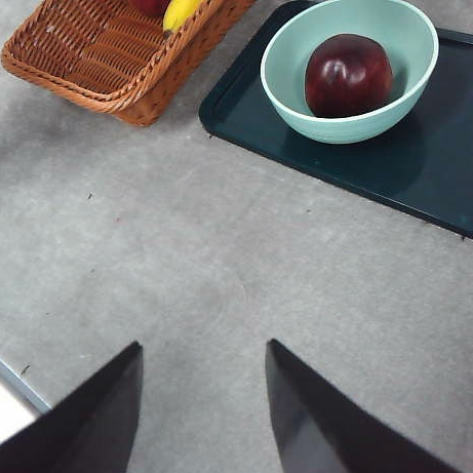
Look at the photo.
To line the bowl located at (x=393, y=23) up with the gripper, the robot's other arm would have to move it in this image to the left.
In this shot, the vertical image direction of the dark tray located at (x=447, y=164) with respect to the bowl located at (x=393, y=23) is down.
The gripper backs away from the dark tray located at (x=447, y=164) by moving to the left.
